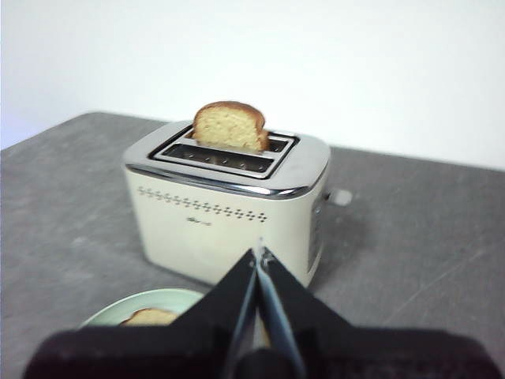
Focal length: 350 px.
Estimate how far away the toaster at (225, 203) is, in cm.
42.9
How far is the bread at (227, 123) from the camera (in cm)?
47.9
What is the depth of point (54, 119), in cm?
112.9
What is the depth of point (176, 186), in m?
0.401
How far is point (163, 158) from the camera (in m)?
0.423
